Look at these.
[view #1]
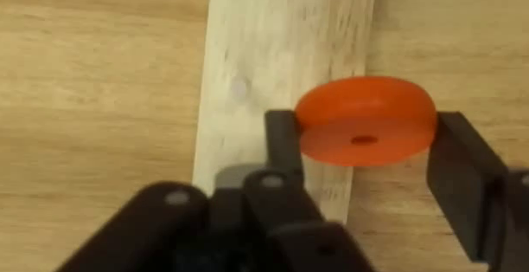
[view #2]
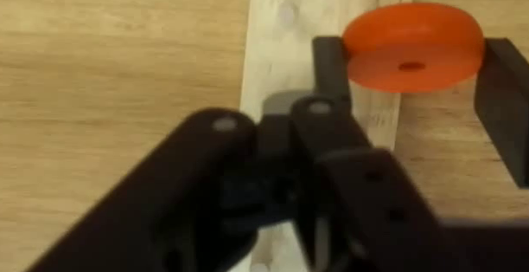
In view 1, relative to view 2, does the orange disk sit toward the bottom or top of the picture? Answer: bottom
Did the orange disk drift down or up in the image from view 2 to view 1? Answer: down
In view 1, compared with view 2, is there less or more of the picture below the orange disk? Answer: less
